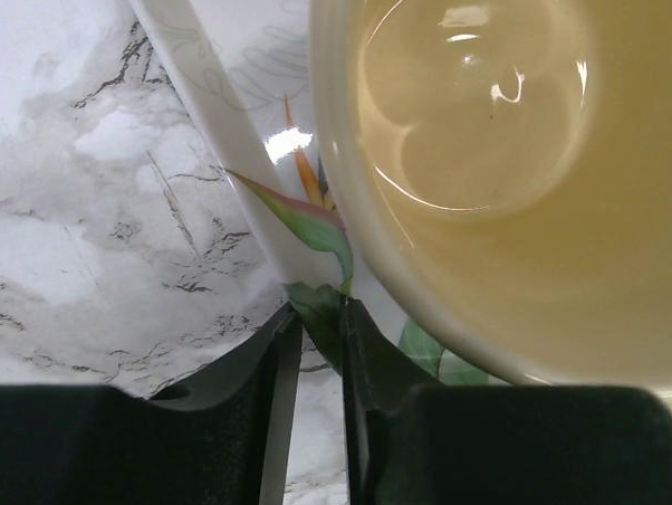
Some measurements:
Is the surface at (180, 221) more remote from the camera than the surface at (515, 28)? Write 1 for yes and 0 for no.
Answer: 1
Quick one: depth of the surface at (362, 129) in centimeters?
Answer: 13.4 centimeters
Which is more close to camera, the surface at (24, 438) or the surface at (405, 198)?
Answer: the surface at (24, 438)
is the camera less than 30 centimeters away from the surface at (285, 58)
Write 1 for yes and 0 for no.
Answer: 1
What's the distance from my viewpoint to the surface at (247, 409) in centimeters?
Answer: 7.5 centimeters
What's the spatial distance between the surface at (24, 438) and the surface at (180, 221) in centimeters?
Answer: 12.3 centimeters
